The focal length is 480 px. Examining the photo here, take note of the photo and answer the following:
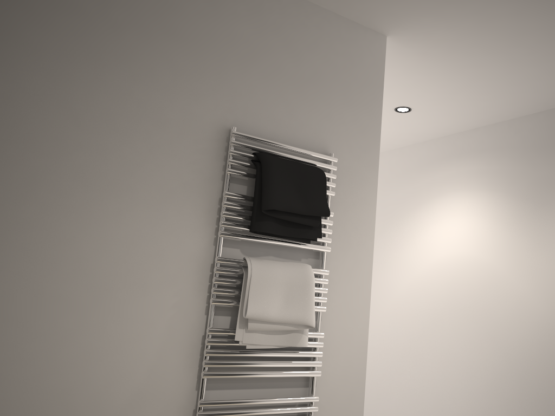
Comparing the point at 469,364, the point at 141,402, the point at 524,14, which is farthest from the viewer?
the point at 469,364

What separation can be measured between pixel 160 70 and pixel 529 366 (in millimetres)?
2512

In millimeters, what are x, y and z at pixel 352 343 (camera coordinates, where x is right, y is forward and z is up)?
(302, 1930, -607)

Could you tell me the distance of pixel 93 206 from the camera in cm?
148

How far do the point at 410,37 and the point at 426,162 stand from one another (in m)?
1.58

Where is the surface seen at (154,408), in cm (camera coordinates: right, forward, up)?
(-39, 151, -68)

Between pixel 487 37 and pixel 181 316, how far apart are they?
1758 mm

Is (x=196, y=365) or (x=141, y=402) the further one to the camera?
(x=196, y=365)

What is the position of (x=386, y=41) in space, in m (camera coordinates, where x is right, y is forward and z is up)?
(0.52, 2.27, 0.71)

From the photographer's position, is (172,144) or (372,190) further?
(372,190)

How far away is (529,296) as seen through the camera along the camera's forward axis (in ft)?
9.04

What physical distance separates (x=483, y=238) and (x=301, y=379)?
1833mm

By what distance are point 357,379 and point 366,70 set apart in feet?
4.30

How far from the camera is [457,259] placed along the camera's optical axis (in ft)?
10.6

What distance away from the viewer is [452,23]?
206cm

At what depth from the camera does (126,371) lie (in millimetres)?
1478

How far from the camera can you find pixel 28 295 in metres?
1.37

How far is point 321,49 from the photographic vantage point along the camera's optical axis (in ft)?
6.59

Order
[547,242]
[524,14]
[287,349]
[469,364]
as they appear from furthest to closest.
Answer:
1. [469,364]
2. [547,242]
3. [524,14]
4. [287,349]

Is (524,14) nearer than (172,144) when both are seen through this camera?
No

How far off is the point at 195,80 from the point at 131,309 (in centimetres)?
80

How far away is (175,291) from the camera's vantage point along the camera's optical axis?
62.4 inches

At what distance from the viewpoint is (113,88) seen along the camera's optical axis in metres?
1.55
